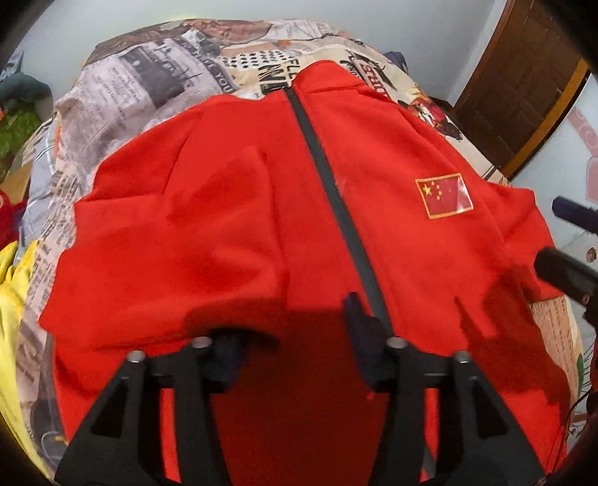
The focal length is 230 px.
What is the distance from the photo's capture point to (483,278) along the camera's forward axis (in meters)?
0.15

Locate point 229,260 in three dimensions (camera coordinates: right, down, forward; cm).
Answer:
(-4.0, 1.1, 12.5)

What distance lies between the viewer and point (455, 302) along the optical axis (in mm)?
135

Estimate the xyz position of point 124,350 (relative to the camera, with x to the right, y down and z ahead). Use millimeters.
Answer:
(-130, 82, 119)

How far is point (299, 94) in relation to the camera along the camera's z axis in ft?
0.67

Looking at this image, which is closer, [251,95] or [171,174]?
[171,174]

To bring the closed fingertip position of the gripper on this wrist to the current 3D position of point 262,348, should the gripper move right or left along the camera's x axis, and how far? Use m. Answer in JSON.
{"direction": "left", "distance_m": 0.020}

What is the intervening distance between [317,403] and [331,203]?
126 millimetres

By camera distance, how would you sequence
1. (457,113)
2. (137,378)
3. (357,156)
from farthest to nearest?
(457,113) → (357,156) → (137,378)

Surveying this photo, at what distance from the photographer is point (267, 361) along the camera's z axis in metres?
0.11

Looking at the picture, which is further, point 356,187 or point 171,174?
point 171,174

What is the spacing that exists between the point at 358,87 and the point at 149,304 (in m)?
0.30

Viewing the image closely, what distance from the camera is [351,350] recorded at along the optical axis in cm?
11.1

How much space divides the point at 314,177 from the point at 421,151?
0.383 ft

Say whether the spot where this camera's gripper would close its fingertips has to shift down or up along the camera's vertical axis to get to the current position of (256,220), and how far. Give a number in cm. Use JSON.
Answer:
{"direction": "up", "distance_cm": 4.7}

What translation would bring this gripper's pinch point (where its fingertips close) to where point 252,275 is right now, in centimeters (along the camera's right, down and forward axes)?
(-2.5, -1.6, -1.1)

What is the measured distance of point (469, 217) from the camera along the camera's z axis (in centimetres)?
17.0

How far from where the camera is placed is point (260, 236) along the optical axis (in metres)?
0.13

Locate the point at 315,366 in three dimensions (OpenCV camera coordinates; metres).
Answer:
(0.009, 0.068, 0.111)

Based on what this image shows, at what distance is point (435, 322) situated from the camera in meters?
0.13

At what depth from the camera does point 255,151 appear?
0.17 metres

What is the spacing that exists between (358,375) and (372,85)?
0.41m

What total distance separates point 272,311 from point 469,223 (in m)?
0.19

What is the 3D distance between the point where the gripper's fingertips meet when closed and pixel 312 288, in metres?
0.01

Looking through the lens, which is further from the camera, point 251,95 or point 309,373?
point 251,95

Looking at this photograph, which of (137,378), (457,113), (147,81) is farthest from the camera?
(457,113)

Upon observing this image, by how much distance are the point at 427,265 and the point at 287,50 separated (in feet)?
1.47
